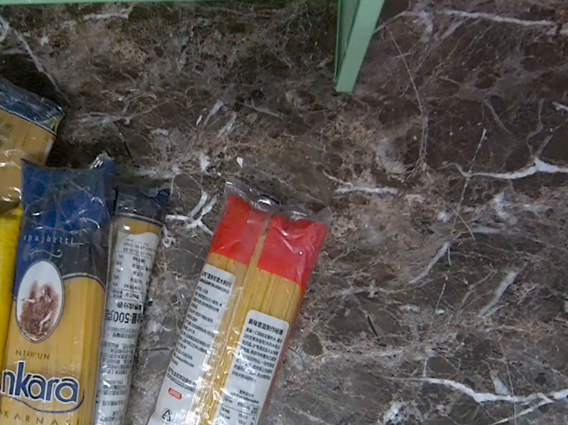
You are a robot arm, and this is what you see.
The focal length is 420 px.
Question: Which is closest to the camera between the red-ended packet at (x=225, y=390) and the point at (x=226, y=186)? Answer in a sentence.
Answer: Checking the red-ended packet at (x=225, y=390) against the point at (x=226, y=186), the one with less depth is the red-ended packet at (x=225, y=390).

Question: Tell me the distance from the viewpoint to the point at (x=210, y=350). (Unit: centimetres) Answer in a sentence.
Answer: From the lens, the point at (x=210, y=350) is about 30.0 cm away.

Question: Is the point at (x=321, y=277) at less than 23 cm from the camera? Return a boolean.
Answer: False

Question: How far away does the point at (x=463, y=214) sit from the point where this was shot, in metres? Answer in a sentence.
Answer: Relative to the camera, the point at (x=463, y=214) sits at a depth of 0.355 m.

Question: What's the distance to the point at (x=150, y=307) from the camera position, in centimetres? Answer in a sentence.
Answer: Along the camera's viewing axis, the point at (x=150, y=307) is 33.9 cm out.

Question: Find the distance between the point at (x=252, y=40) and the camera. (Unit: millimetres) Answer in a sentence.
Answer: The point at (x=252, y=40) lies at roughly 385 mm from the camera.

